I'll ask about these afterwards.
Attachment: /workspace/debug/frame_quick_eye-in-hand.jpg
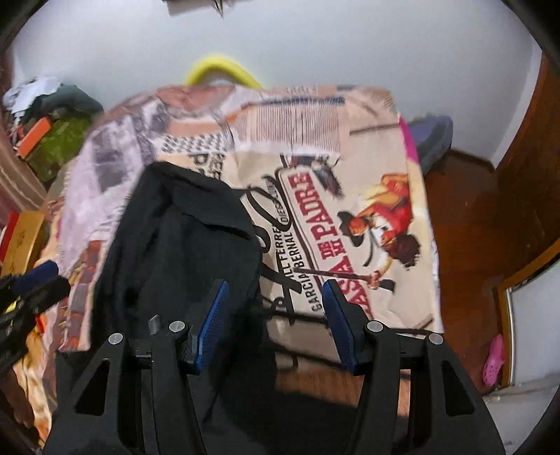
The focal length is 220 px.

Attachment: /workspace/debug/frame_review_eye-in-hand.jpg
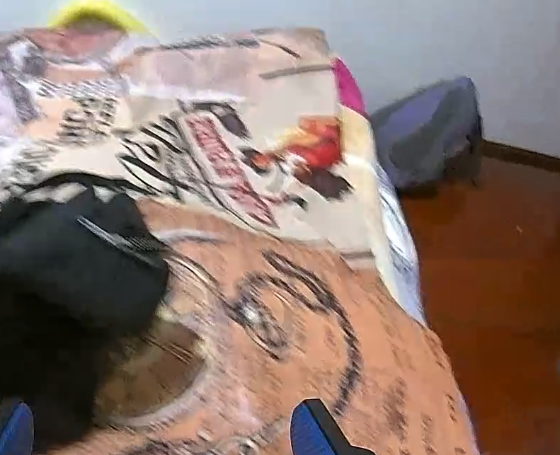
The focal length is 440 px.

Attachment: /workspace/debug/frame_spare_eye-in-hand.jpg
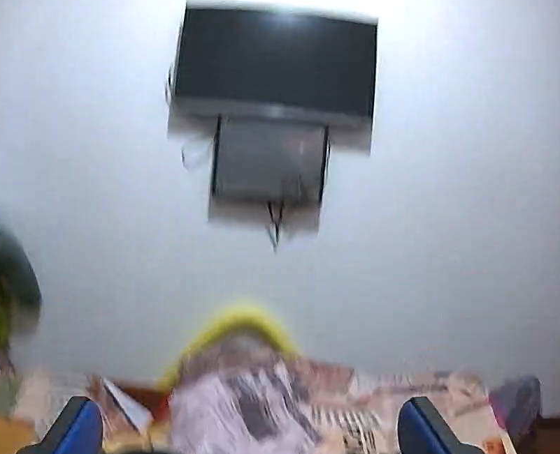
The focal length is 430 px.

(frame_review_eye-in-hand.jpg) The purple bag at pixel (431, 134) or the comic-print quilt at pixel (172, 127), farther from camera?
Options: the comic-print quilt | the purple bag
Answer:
the purple bag
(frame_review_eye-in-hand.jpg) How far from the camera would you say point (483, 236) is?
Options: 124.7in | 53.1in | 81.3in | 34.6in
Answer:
53.1in
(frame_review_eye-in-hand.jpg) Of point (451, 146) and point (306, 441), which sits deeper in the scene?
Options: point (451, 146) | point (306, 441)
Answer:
point (451, 146)
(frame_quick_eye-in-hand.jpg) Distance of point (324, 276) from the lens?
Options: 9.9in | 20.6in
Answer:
9.9in
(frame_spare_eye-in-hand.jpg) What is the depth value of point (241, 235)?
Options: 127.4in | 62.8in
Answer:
62.8in
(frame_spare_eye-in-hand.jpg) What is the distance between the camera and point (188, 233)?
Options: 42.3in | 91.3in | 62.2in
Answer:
62.2in
